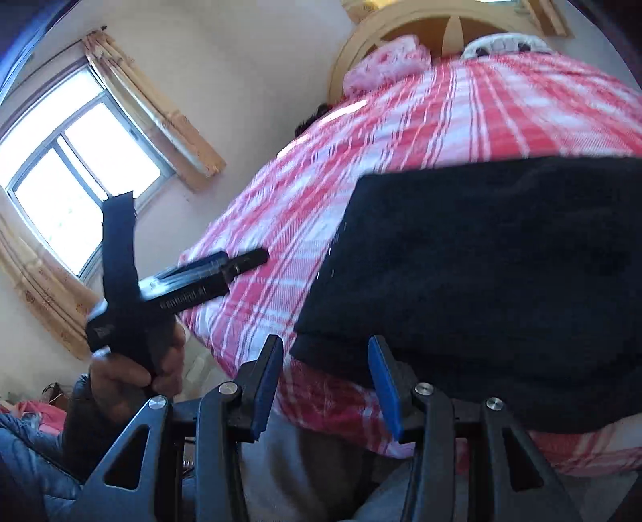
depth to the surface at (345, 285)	17.1 centimetres
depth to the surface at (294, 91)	171.8 centimetres
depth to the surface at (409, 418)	6.4 centimetres
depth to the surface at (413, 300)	12.7 centimetres
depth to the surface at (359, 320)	14.8 centimetres
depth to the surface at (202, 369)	137.3 centimetres
